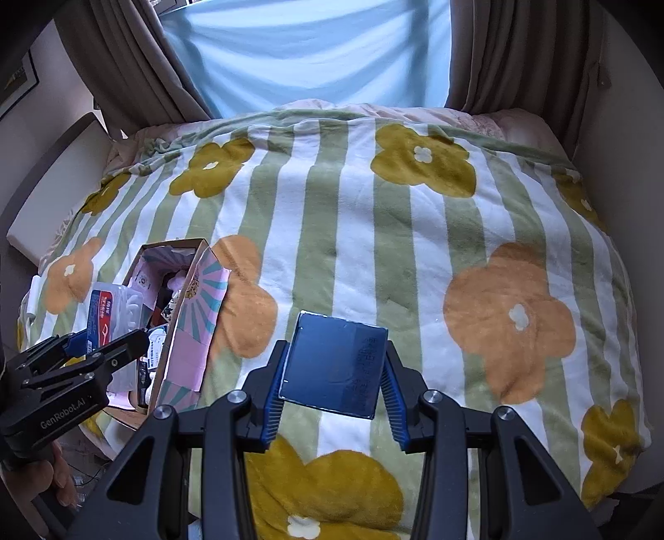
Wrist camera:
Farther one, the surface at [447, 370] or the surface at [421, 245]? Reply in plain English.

It's the surface at [421, 245].

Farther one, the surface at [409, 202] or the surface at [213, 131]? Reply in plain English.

It's the surface at [213, 131].

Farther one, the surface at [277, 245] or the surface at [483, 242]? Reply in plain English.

It's the surface at [277, 245].

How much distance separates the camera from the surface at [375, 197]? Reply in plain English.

Maybe 46.5 cm.

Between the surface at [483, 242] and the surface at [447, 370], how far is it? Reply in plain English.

Looks like 23.9 cm.

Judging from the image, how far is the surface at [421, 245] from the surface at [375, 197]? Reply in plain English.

The distance is about 12.7 cm.

